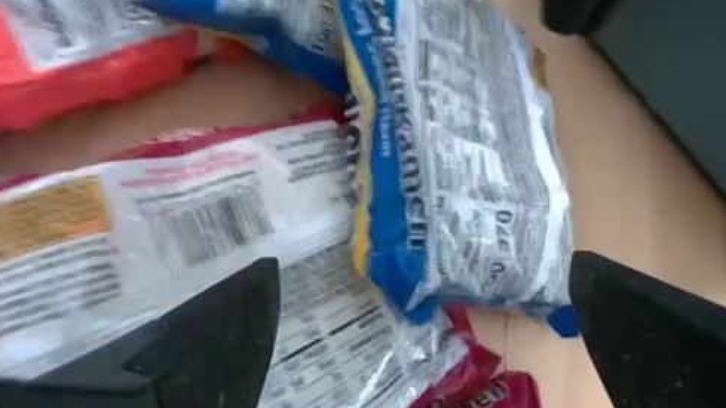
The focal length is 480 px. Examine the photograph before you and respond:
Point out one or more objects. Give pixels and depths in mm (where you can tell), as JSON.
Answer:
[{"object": "red-and-white packet", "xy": [119, 254]}, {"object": "blue-and-white packet", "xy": [460, 159], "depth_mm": 144}]

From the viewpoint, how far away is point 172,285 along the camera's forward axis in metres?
0.118

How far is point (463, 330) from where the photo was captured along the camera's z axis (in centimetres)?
16.2

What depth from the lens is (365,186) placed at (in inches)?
5.54

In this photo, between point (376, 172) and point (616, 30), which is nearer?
point (376, 172)

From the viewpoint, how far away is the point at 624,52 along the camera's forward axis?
0.245 m

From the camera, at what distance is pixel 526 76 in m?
0.173

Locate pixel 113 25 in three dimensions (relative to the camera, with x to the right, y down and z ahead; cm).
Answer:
(-7.4, -5.3, 14.2)

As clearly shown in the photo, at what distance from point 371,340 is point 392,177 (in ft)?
0.153

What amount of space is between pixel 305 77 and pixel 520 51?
0.270 ft

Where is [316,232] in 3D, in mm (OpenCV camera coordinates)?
(-13, 8, 140)

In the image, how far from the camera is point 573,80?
0.242 m

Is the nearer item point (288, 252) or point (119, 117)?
point (288, 252)

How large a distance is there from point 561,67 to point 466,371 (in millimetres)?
165

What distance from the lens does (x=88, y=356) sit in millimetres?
64

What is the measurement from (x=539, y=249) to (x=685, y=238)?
0.432ft

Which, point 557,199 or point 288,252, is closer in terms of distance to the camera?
point 288,252

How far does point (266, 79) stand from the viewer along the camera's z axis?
0.604 ft
